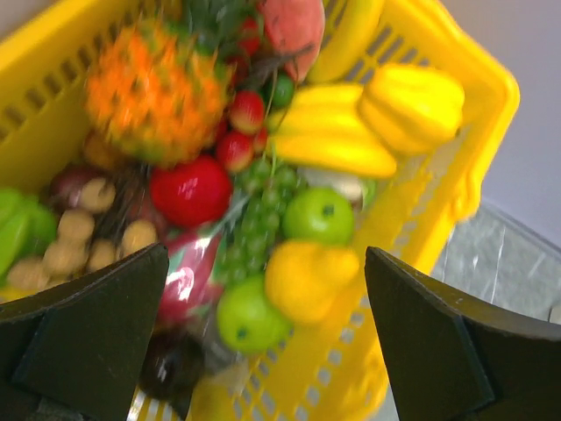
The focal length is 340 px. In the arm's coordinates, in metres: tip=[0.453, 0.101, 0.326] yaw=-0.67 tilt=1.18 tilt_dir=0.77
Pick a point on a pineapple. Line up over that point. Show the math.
Pineapple: at (159, 91)
Where the gripper would land: (213, 284)
Error right in the image ≈ -0.058 m
Error up in the image ≈ 0.116 m
Image right, in the arm's axes = (cos(yaw), sin(yaw)) = (cos(-0.67), sin(-0.67)) = (0.784, -0.621)
Image up, in the arm's axes = (-sin(yaw), cos(yaw)) = (0.621, 0.784)
Move = error right × image right + error up × image up = -0.058 × (0.784, -0.621) + 0.116 × (0.621, 0.784) = (0.027, 0.127) m
Goal = tip + move = (0.453, 0.101) + (0.027, 0.127) = (0.480, 0.228) m
Distance to move = √(0.027² + 0.127²) = 0.130 m
Lined up to begin with (within 0.02 m)? 0.130 ≥ 0.02, so no
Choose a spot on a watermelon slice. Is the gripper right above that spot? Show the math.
Watermelon slice: at (294, 22)
Where the gripper would land: (213, 284)
Error right in the image ≈ 0.053 m
Error up in the image ≈ 0.245 m
Image right, in the arm's axes = (cos(yaw), sin(yaw)) = (cos(-0.67), sin(-0.67)) = (0.784, -0.621)
Image up, in the arm's axes = (-sin(yaw), cos(yaw)) = (0.621, 0.784)
Move = error right × image right + error up × image up = 0.053 × (0.784, -0.621) + 0.245 × (0.621, 0.784) = (0.194, 0.159) m
Goal = tip + move = (0.453, 0.101) + (0.194, 0.159) = (0.647, 0.260) m
Distance to move = √(0.194² + 0.159²) = 0.251 m
Lined up (within 0.02 m)? 0.251 ≥ 0.02, so no
